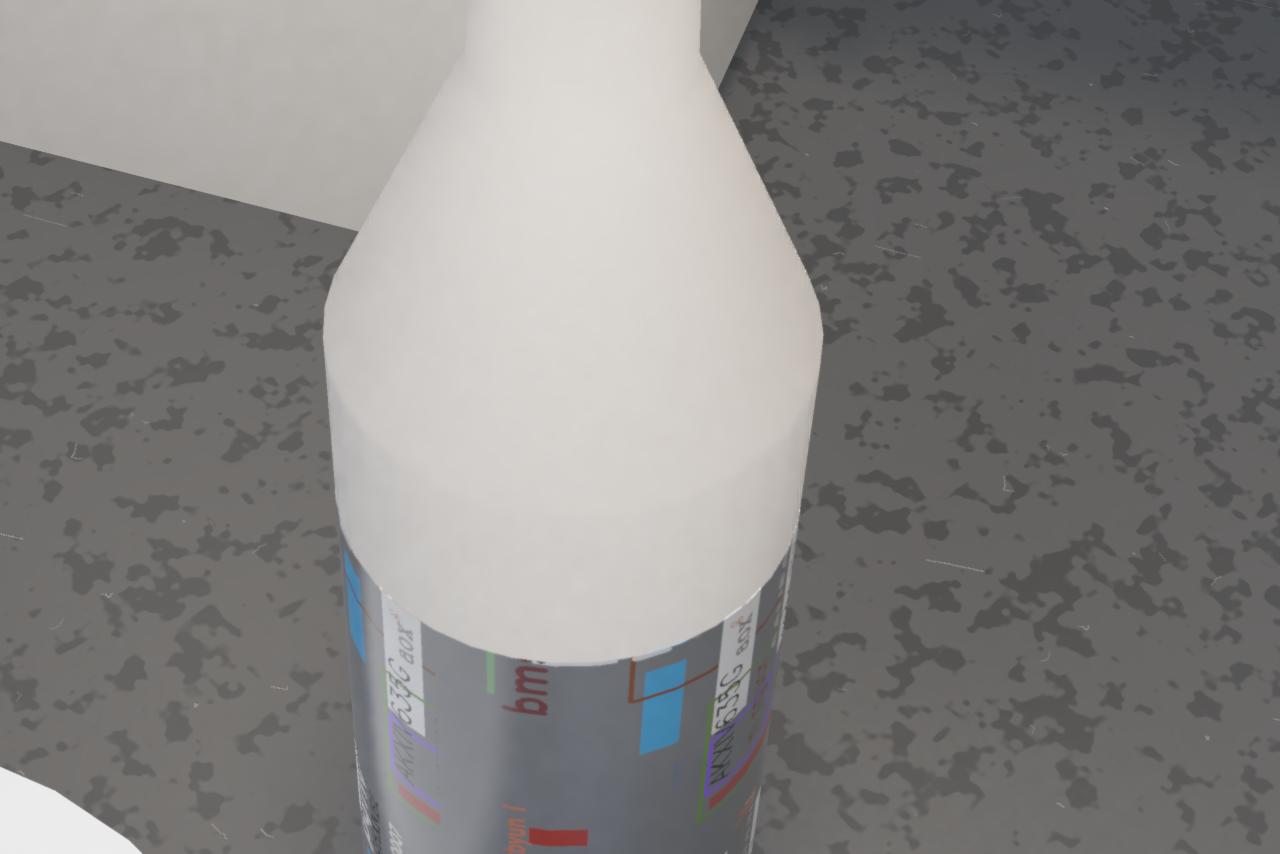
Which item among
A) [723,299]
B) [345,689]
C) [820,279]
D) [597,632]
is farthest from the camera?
[820,279]

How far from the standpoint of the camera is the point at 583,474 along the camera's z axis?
34.0 cm

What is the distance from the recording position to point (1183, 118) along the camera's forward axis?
693mm

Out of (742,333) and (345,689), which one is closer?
(742,333)

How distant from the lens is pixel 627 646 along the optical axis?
1.208 feet

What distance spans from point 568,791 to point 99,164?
0.325 m

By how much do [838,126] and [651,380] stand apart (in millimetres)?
361

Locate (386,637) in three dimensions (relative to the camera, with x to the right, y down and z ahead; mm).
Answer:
(-40, 34, 386)

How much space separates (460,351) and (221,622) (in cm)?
24.0

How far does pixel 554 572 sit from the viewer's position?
35.3 centimetres

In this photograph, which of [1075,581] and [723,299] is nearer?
[723,299]

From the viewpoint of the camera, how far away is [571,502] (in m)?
0.342

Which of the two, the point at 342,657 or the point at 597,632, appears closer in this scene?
the point at 597,632

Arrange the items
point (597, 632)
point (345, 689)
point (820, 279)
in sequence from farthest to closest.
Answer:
point (820, 279)
point (345, 689)
point (597, 632)

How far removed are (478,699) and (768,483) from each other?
0.060 m

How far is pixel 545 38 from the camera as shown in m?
0.309

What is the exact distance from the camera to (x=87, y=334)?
618mm

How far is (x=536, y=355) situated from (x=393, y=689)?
8.5cm

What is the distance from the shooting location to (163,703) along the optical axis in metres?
0.542

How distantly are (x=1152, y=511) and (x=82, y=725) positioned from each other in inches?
10.23

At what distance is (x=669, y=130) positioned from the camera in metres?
0.324

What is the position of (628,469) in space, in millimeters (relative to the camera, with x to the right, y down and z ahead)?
(-2, 6, 341)

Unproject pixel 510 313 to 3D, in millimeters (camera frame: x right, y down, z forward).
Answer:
(-18, -16, 331)
